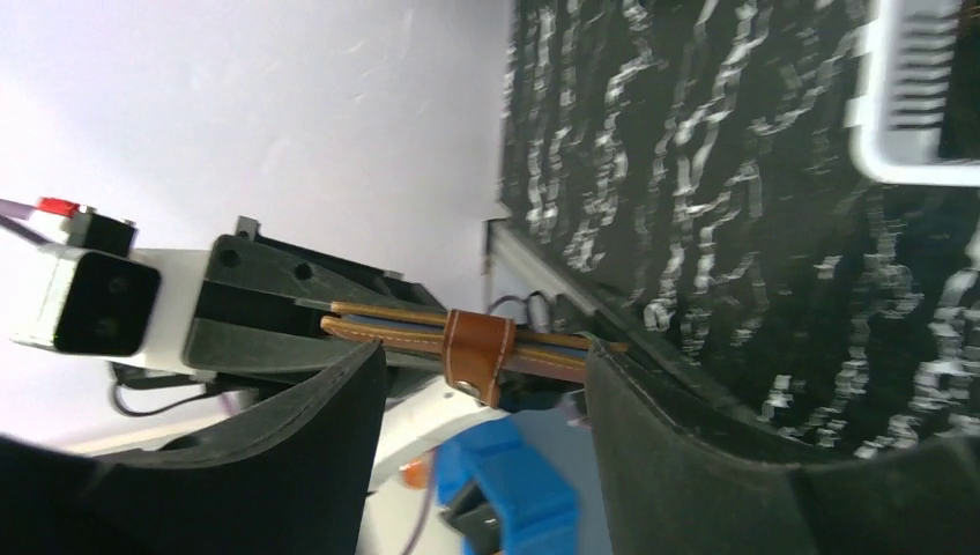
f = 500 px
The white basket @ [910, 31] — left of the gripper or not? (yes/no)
no
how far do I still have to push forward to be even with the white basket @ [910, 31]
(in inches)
6.5
